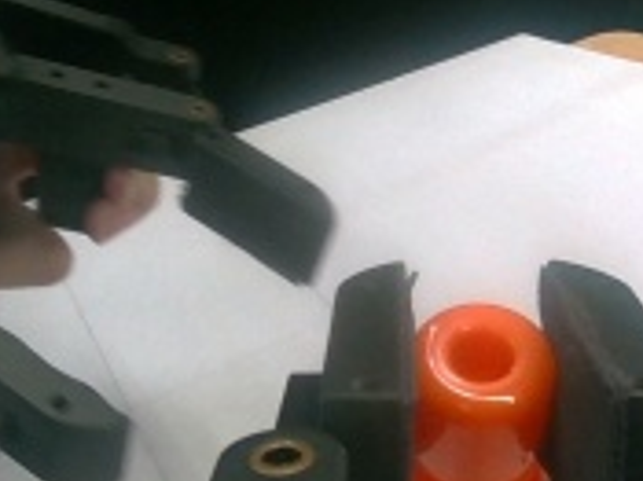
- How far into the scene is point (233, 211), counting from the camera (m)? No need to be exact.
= 0.19
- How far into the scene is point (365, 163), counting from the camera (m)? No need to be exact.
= 0.47
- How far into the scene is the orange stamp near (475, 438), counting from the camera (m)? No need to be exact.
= 0.09
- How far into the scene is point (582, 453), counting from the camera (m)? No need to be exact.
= 0.08
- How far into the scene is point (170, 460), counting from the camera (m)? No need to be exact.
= 0.28
